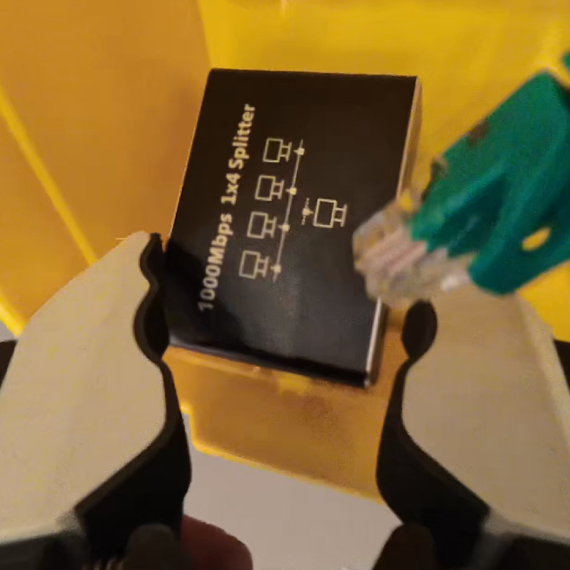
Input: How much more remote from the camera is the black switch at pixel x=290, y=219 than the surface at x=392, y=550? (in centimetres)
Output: Approx. 6.3 cm.
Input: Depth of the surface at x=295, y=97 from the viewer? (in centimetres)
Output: Approx. 12.6 cm.
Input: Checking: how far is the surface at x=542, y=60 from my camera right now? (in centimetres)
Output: Approx. 12.9 cm.
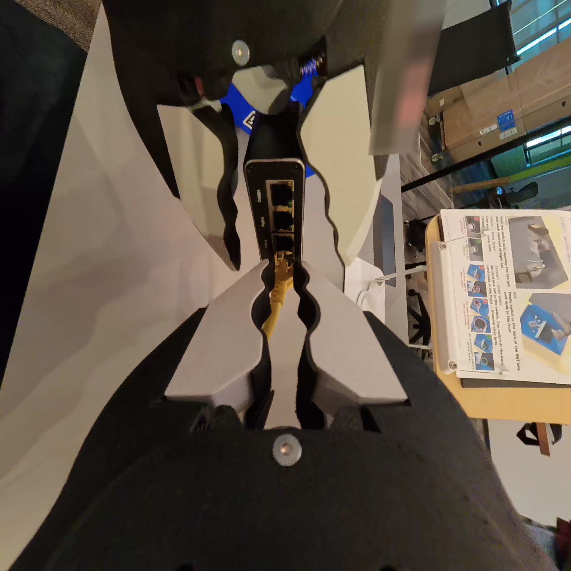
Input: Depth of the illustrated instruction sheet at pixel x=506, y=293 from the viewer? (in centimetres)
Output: Approx. 39.3 cm.
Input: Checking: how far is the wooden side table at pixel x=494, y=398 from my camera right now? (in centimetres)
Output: Approx. 36.7 cm.
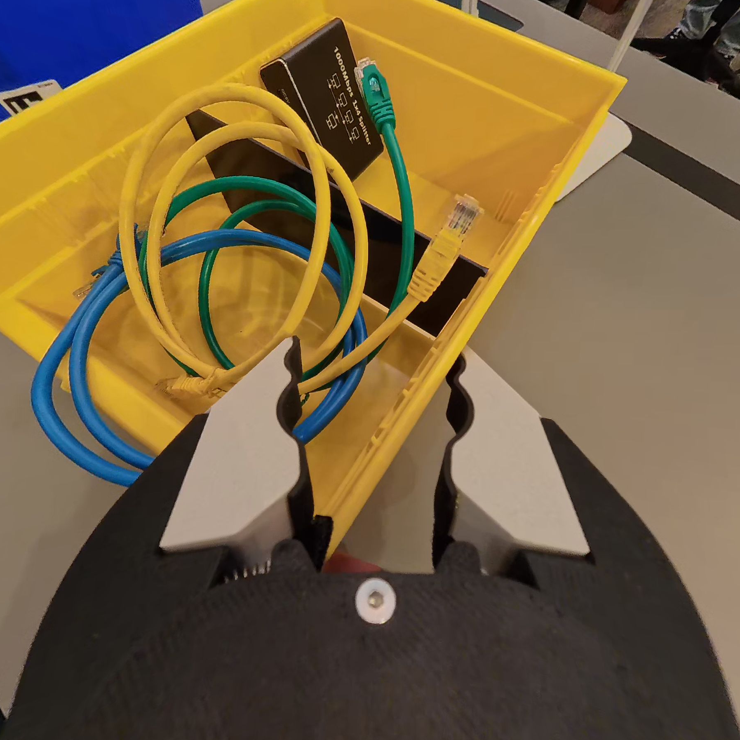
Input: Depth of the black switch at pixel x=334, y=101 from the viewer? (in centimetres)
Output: Approx. 22.0 cm.
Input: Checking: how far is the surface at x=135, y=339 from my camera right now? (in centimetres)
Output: Approx. 21.3 cm.
